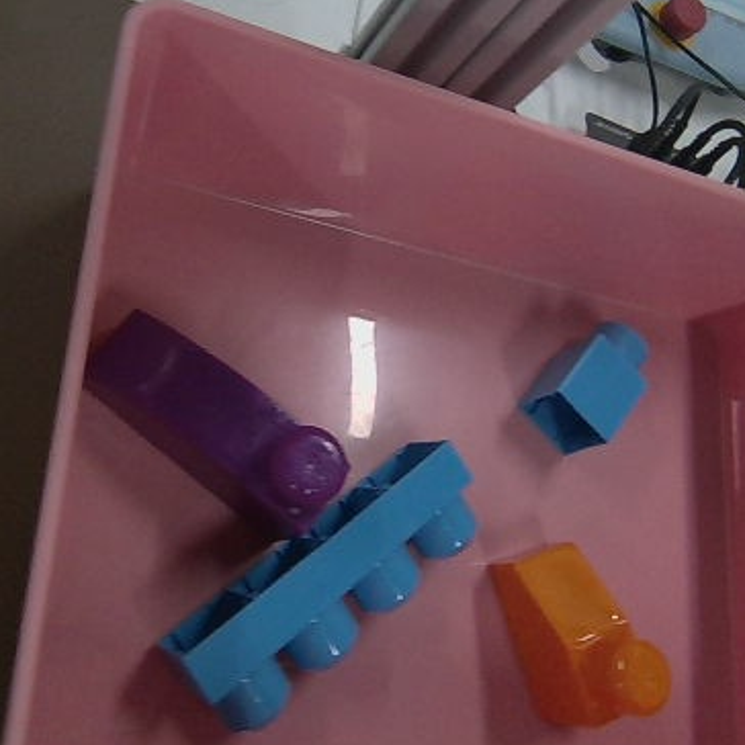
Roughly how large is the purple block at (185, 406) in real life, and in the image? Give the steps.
Physical span ≈ 9.7 cm
Edges: (98, 348), (328, 502)
Span in the image = √((328 - 98)² + (502 - 348)²) = 277 px
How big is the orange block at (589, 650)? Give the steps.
Physical span ≈ 6.7 cm
Edges: (554, 546), (612, 719)
Span in the image = √((612 - 554)² + (719 - 546)²) = 182 px
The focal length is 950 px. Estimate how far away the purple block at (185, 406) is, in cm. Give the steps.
Depth = focal length · physical span / span in the image = 950 · 9.7 / 277 = 33.3 cm
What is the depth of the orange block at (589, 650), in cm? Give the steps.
Depth = focal length · physical span / span in the image = 950 · 6.7 / 182 = 35.0 cm
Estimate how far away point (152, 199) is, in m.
0.377
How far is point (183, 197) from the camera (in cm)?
38.2
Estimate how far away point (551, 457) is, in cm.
41.7
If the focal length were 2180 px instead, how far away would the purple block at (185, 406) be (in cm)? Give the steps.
Depth = focal length · physical span / span in the image = 2180 · 9.7 / 277 = 76.3 cm
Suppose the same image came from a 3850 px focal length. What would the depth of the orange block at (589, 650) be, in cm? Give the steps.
Depth = focal length · physical span / span in the image = 3850 · 6.7 / 182 = 141.7 cm
